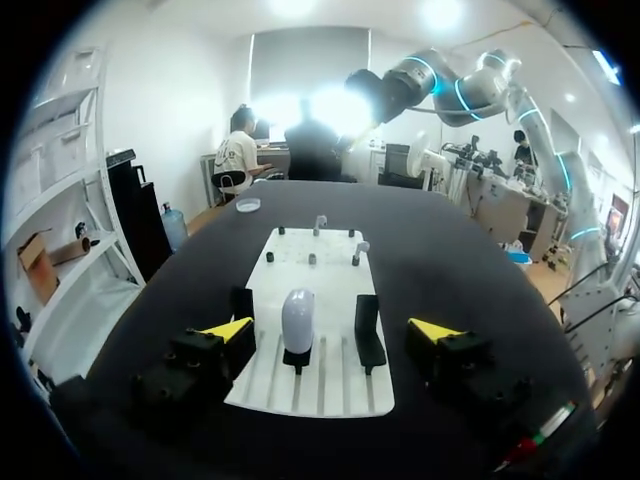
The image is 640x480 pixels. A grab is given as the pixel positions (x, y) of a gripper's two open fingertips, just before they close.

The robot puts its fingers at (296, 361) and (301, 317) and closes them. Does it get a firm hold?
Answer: No

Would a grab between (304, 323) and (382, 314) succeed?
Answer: No

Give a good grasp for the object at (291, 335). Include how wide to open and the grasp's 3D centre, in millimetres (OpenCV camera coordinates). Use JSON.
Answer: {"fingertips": [[271, 332], [326, 336]], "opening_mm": 46, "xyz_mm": [-25, 75, 162]}

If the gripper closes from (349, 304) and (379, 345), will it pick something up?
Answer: No

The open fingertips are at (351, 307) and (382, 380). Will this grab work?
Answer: Yes

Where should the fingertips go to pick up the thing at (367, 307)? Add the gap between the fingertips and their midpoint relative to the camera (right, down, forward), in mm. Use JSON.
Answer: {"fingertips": [[341, 341], [387, 339]], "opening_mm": 43, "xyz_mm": [33, 88, 176]}

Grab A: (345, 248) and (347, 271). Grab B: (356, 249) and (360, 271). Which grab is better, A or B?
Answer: B

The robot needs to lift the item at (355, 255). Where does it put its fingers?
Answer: [[341, 259], [377, 259]]

